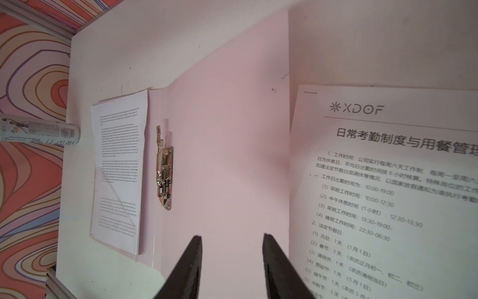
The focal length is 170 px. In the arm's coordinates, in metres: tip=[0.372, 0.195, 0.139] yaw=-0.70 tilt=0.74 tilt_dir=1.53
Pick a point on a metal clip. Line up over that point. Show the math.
Metal clip: pixel (165, 152)
Where the gripper would land: (278, 203)
Error right in the image ~ -0.192 m
Error up in the image ~ 0.065 m
Image right, in the arm's axes = (cos(yaw), sin(yaw)) = (cos(-0.70), sin(-0.70)) = (0.765, -0.644)
Image up, in the arm's axes = (-sin(yaw), cos(yaw)) = (0.644, 0.765)
Move = error right * image right + error up * image up = -0.192 * (0.765, -0.644) + 0.065 * (0.644, 0.765) = (-0.105, 0.173) m
New position = tip + move = (0.372, 0.195) + (-0.105, 0.173) = (0.267, 0.368) m
Distance to move = sqrt((-0.105)**2 + 0.173**2) = 0.202 m
Lined up already (within 0.02 m)? 0.202 >= 0.02, so no
